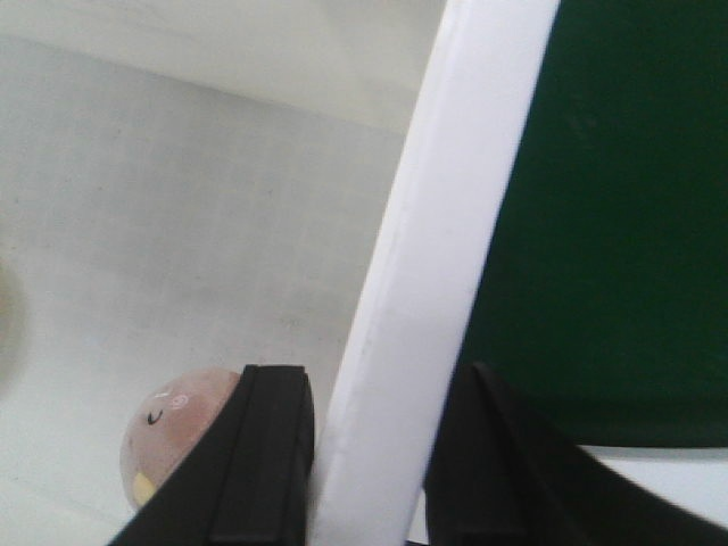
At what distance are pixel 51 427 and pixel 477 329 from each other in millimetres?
269

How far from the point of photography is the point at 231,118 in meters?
0.327

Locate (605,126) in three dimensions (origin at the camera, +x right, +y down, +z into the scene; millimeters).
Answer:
(160, -85, 373)

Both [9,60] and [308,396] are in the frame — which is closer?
[308,396]

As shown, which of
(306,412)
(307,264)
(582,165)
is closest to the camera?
(306,412)

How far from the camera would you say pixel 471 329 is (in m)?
0.366

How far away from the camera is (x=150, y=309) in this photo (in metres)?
0.327

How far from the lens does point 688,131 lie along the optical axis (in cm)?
37.6

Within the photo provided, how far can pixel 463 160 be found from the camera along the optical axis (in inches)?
3.69

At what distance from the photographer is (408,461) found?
0.091m

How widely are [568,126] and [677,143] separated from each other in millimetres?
73

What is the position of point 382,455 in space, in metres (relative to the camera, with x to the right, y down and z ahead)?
(0.003, 0.032, 0.090)

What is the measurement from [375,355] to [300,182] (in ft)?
0.791

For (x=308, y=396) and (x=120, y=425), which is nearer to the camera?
(x=308, y=396)

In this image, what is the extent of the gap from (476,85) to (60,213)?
1.037 ft

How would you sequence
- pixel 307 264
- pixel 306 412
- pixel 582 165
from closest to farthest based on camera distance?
pixel 306 412 → pixel 307 264 → pixel 582 165

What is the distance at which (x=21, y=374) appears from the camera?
352mm

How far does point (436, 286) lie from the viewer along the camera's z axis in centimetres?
9.4

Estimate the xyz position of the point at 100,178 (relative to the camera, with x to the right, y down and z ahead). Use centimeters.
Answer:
(-15.8, -4.7, 33.9)

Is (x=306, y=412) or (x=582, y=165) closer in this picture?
(x=306, y=412)

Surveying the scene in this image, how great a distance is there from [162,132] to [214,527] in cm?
30.1

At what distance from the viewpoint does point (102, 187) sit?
0.339 m

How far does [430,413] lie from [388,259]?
0.026 m
